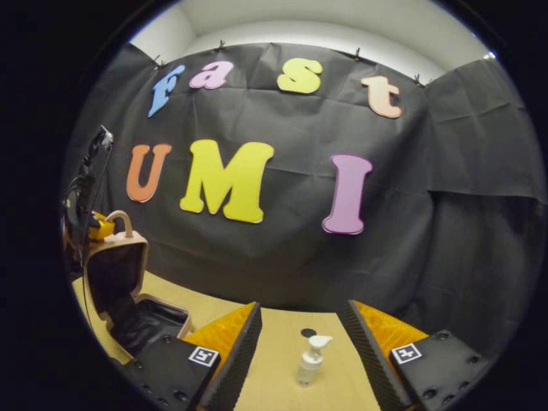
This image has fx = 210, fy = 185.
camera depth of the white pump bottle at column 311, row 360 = 0.299 m
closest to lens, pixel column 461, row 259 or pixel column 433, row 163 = pixel column 461, row 259
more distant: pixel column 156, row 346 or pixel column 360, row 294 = pixel column 360, row 294
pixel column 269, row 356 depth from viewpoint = 0.448 m
